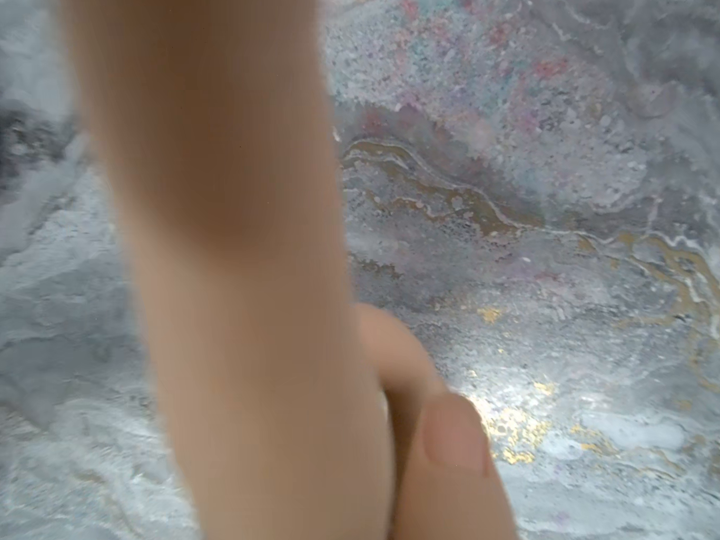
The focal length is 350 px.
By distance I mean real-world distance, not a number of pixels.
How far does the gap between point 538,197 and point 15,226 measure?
1.049ft

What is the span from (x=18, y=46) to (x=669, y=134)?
0.355 meters

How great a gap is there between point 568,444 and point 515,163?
0.124 m

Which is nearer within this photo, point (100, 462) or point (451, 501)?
point (451, 501)

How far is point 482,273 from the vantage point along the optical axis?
0.545 ft

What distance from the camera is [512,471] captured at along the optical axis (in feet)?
0.569

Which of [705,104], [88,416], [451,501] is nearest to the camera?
[451,501]

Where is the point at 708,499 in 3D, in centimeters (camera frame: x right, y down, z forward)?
(15.1, 9.3, 15.4)

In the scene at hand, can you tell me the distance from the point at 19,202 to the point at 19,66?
79 millimetres

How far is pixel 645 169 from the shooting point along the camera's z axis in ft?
0.477

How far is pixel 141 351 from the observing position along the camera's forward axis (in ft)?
0.734

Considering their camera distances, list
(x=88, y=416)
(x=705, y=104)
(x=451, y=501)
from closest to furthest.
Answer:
(x=451, y=501)
(x=705, y=104)
(x=88, y=416)

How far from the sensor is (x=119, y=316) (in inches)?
8.82

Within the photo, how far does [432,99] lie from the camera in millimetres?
162

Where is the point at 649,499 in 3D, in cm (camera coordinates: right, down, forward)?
(13.0, 9.6, 16.0)

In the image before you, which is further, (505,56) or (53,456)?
(53,456)

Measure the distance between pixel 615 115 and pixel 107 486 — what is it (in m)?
0.355

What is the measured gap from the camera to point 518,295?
0.536ft

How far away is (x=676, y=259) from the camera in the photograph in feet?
0.481

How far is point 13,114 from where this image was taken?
0.740 feet

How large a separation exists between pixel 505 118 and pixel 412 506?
0.483 feet

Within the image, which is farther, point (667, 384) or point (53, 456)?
point (53, 456)

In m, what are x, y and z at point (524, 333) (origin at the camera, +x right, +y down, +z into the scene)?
(0.077, 0.027, 0.164)
